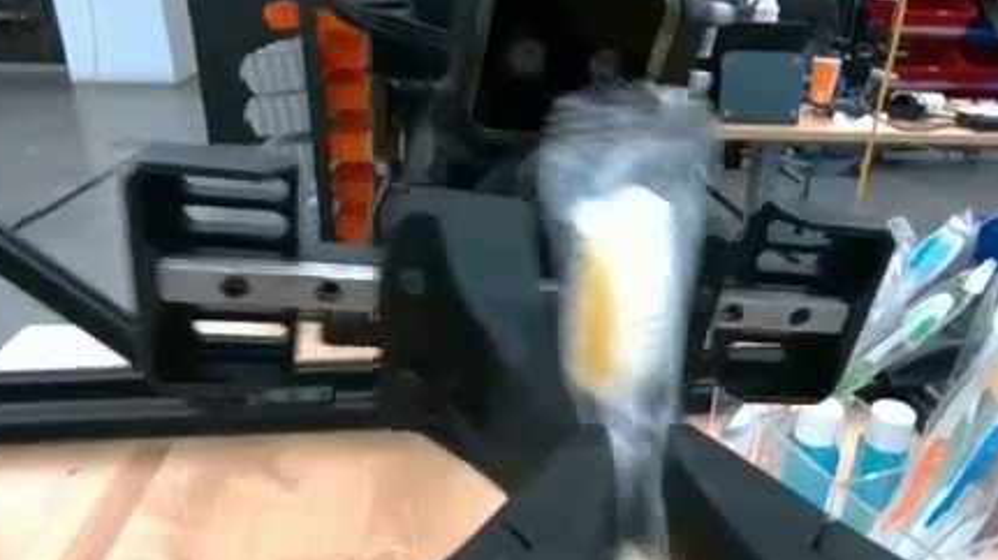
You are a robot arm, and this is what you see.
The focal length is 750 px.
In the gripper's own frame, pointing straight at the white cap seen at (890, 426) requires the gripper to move down.
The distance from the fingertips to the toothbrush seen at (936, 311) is 315 millimetres.
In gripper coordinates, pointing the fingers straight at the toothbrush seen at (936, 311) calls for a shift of 174 millimetres to the right and 67 millimetres down.
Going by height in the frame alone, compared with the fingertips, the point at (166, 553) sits lower.
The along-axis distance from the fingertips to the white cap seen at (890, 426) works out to 255 millimetres.
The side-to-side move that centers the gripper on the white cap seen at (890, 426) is 161 millimetres to the right.
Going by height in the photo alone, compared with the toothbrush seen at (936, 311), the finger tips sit lower.
